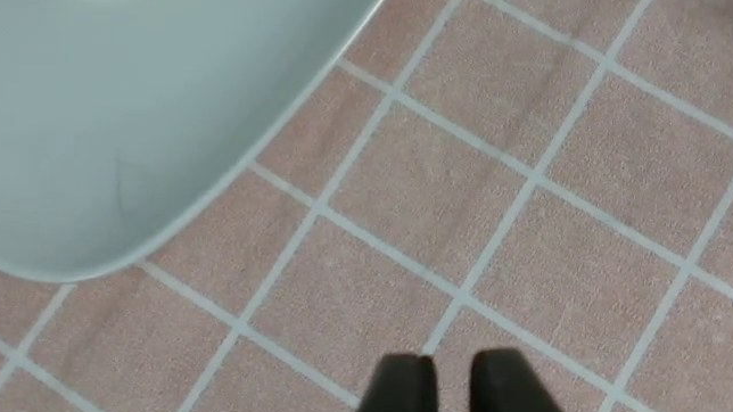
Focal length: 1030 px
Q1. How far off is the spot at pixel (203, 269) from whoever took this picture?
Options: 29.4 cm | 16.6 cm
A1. 29.4 cm

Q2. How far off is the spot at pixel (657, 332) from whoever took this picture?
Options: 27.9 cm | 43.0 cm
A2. 27.9 cm

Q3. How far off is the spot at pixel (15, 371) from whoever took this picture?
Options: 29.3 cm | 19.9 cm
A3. 29.3 cm

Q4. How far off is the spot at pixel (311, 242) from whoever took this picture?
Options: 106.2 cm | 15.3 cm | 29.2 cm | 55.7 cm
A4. 29.2 cm

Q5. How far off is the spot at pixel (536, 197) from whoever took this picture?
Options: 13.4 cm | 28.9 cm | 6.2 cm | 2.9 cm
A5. 28.9 cm

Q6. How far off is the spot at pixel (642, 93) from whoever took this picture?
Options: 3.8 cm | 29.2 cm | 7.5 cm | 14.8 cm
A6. 29.2 cm

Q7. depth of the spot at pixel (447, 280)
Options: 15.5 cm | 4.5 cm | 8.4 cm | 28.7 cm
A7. 28.7 cm

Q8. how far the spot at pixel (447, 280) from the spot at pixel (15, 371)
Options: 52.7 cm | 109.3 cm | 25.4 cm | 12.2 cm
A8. 12.2 cm

